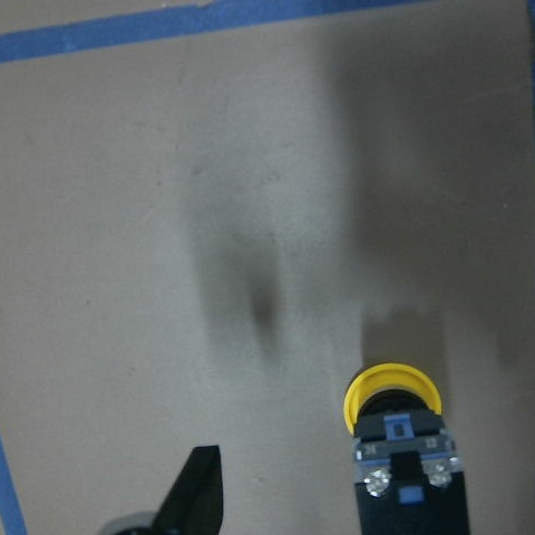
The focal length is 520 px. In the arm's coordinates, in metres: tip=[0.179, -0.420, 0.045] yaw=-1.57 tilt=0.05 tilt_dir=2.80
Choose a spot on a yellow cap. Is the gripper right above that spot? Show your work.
Yellow cap: at (390, 376)
Where the gripper would land: (375, 454)
Error right in the image ≈ 0.009 m
Error up in the image ≈ 0.007 m
Image right, in the arm's axes = (cos(yaw), sin(yaw)) = (cos(-1.57), sin(-1.57)) = (0.001, -1.000)
Image up, in the arm's axes = (-sin(yaw), cos(yaw)) = (1.000, 0.001)
Move = error right × image right + error up × image up = 0.009 × (0.001, -1.000) + 0.007 × (1.000, 0.001) = (0.007, -0.009) m
New position = tip + move = (0.179, -0.420) + (0.007, -0.009) = (0.186, -0.429) m
Length of the move = √(0.007² + (-0.009)²) = 0.011 m
Lined up (within 0.02 m)? 0.011 < 0.02, so yes
